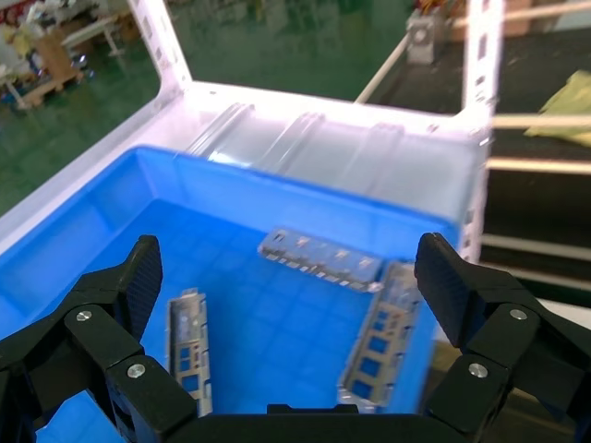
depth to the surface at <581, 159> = 97.6cm
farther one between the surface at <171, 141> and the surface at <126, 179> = the surface at <171, 141>
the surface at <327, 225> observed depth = 38.5cm
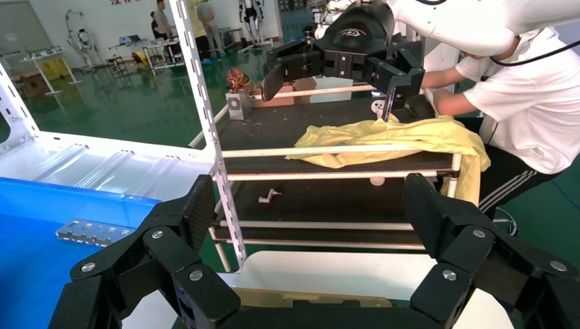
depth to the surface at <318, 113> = 161.4cm
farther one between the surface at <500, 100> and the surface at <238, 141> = the surface at <238, 141>
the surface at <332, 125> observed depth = 147.4cm
